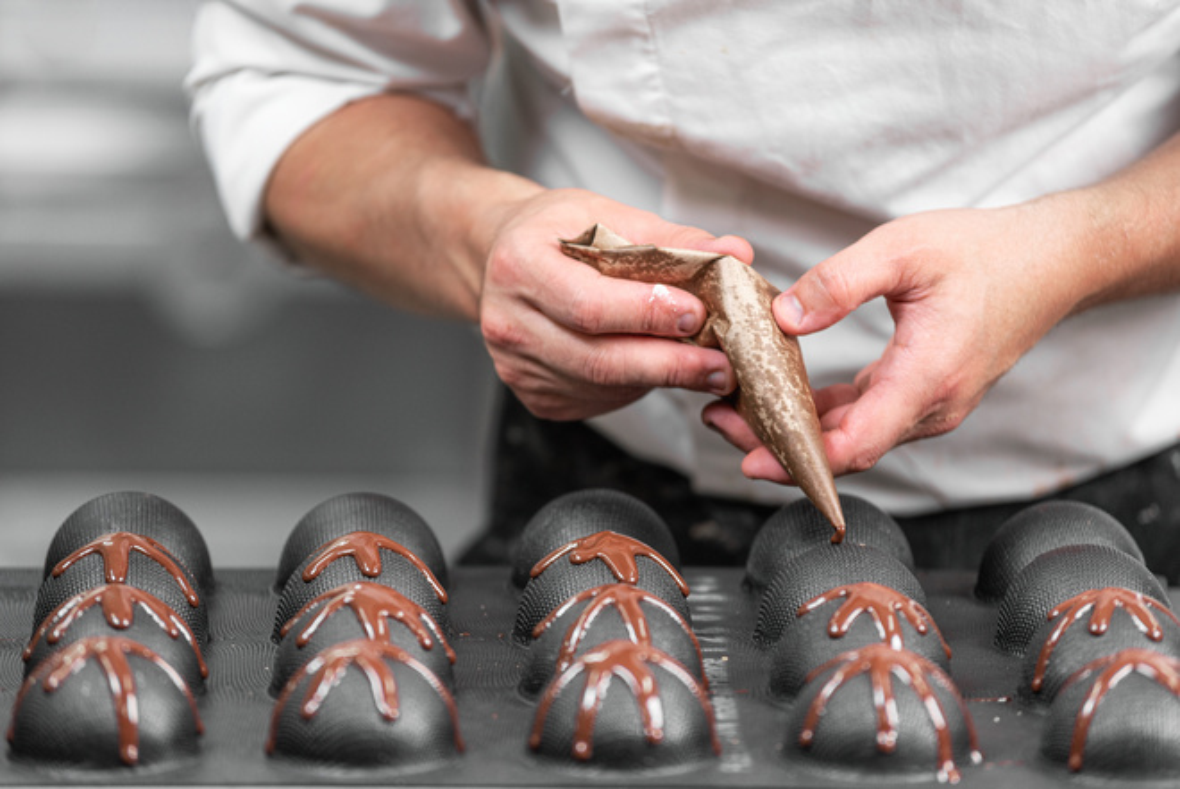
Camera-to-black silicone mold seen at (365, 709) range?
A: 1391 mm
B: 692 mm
B

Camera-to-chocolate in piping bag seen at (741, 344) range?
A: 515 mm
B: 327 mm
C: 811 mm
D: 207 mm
C

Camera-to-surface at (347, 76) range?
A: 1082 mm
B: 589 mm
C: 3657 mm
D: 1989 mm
A

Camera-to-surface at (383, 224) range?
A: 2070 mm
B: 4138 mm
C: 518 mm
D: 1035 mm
D

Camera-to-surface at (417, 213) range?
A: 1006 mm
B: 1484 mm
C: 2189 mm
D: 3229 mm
A

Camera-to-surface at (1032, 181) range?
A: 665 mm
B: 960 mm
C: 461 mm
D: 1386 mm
B

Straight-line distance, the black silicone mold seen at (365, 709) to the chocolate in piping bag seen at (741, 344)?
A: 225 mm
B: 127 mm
A

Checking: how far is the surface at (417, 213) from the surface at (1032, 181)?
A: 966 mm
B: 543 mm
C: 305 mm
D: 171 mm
C

